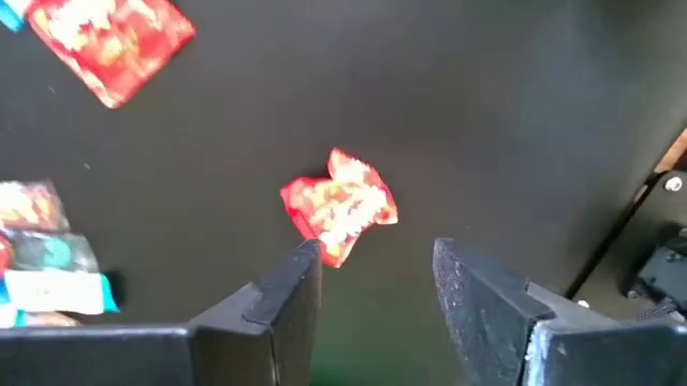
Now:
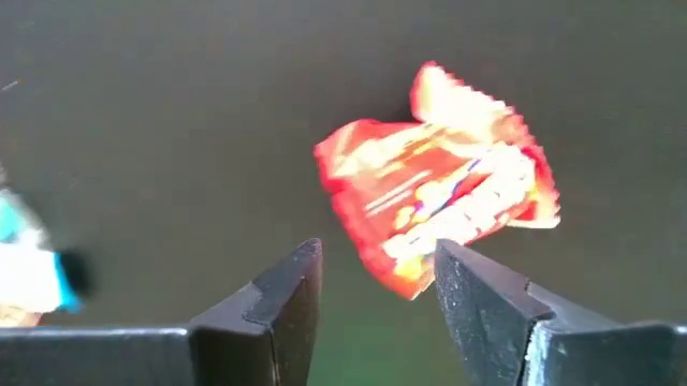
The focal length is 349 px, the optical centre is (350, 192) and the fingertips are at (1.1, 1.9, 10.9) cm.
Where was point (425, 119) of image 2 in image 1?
[334, 176]
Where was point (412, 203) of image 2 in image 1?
[331, 216]
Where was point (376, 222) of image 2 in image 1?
[316, 225]
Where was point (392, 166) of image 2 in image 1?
[320, 199]
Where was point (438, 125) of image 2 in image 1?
[340, 179]
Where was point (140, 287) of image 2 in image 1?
[164, 291]
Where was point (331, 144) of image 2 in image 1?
[289, 189]
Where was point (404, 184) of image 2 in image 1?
[326, 208]
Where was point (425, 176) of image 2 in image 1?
[335, 203]
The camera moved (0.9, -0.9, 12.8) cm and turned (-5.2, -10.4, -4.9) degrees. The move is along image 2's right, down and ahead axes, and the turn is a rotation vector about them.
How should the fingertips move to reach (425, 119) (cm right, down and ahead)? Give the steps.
Same point in image 1: (334, 176)
Lens distortion: small, but there's too little parallax to triangulate reliably
Depth ≈ 11.5 cm
Right of the camera = (x - centre x) · depth / focal length = (425 - 350) · 11.5 / 349 = 2.5 cm
Down from the camera = (y - centre y) · depth / focal length = (119 - 192) · 11.5 / 349 = -2.4 cm
Offset = (right, down, depth) - fingertips = (2.5, -2.4, 11.5) - (1.1, 1.9, 10.9) = (1.4, -4.3, 0.6) cm
Between the fingers? no
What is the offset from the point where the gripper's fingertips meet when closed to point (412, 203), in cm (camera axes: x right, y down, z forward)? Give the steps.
Same point in image 1: (331, 216)
Lens distortion: small, but there's too little parallax to triangulate reliably
Depth ≈ 11.4 cm
Right of the camera = (x - centre x) · depth / focal length = (412 - 350) · 11.4 / 349 = 2.0 cm
Down from the camera = (y - centre y) · depth / focal length = (203 - 192) · 11.4 / 349 = 0.4 cm
Offset = (right, down, depth) - fingertips = (2.0, 0.4, 11.4) - (1.1, 1.9, 10.9) = (0.9, -1.5, 0.5) cm
Between the fingers? maybe
